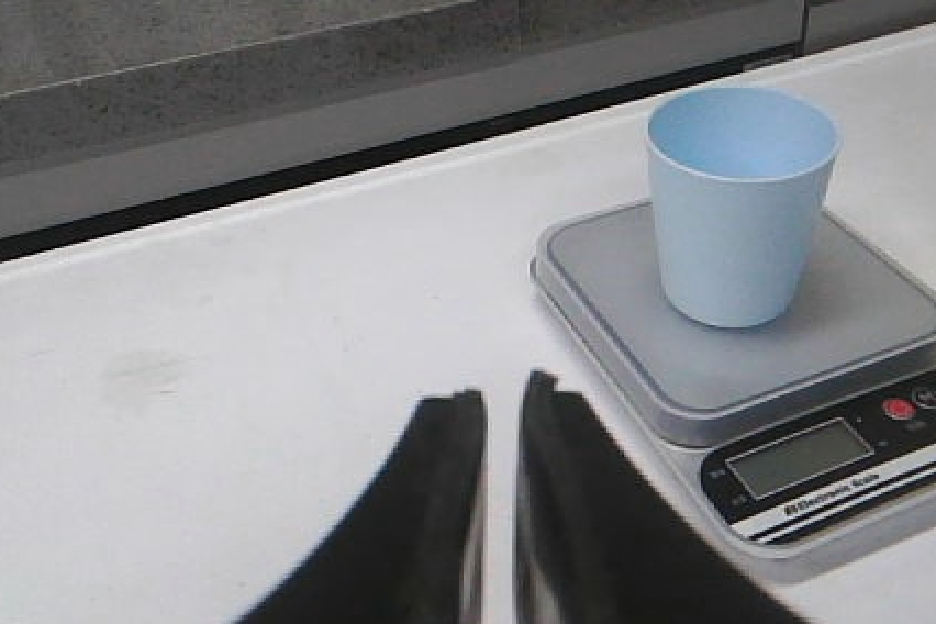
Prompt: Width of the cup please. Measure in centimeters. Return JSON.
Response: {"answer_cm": 6.4}

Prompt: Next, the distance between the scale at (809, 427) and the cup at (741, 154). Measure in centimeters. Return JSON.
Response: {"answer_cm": 11.6}

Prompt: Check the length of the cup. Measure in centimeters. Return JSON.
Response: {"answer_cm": 10.1}

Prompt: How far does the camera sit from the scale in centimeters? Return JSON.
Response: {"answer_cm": 42.9}

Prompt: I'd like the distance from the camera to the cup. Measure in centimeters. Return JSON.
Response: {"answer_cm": 46.0}

